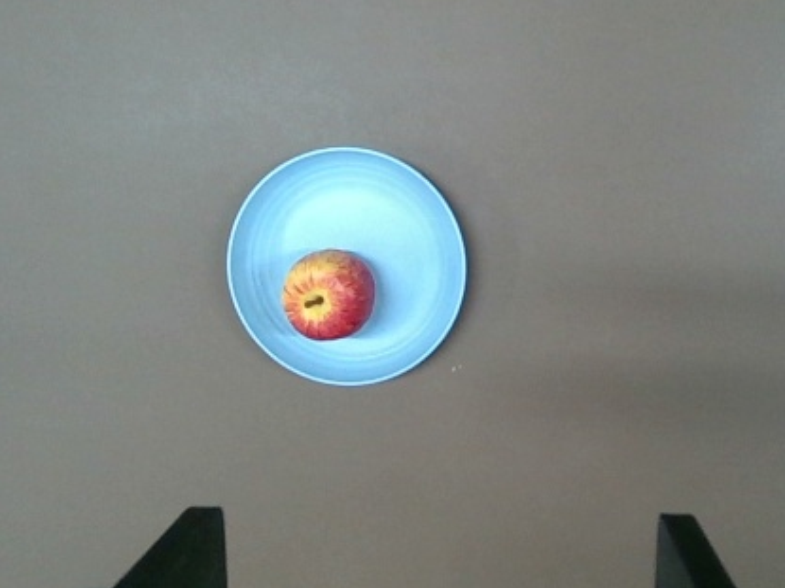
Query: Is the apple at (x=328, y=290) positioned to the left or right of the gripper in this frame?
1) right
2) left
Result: 2
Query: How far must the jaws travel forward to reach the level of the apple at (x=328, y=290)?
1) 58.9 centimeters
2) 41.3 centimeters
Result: 2
